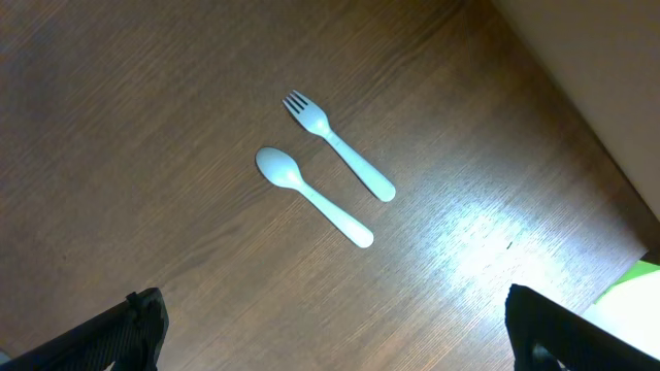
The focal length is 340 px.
> Which of the two, pixel (239, 188) or pixel (575, 311), is further from the camera?
pixel (575, 311)
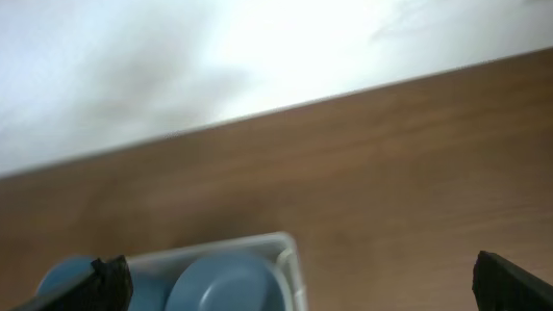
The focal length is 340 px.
> Which of the two, pixel (466, 211) or pixel (274, 172), is further from the camera?
pixel (274, 172)
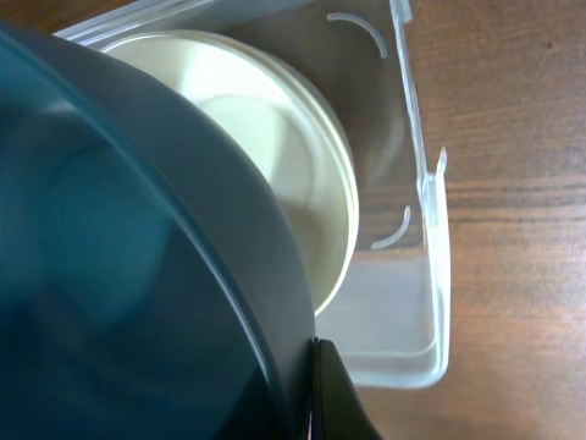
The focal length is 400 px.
> Which of the two, pixel (360, 320) or pixel (330, 75), is further from the camera?
pixel (360, 320)
